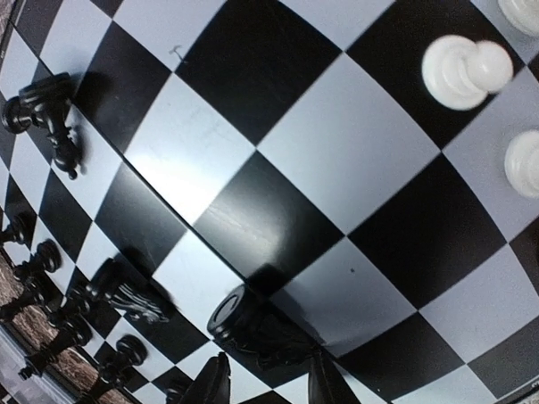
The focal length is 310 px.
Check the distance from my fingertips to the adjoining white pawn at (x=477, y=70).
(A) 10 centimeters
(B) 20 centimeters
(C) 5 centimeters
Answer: A
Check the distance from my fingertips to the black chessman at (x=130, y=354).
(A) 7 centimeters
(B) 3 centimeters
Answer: A
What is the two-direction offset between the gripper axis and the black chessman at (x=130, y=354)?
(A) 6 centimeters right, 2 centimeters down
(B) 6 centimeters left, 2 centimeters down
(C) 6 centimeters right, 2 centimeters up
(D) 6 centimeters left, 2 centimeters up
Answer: B
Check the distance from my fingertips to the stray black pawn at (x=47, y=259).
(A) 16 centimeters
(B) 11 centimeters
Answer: B
